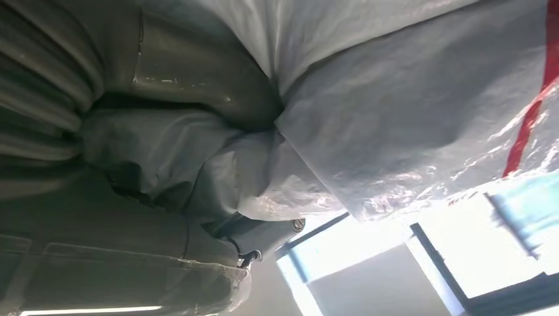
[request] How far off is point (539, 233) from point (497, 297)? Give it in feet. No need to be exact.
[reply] 2 ft
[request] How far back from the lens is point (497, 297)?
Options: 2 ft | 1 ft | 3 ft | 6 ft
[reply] 6 ft
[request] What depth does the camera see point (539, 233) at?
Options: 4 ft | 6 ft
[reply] 6 ft
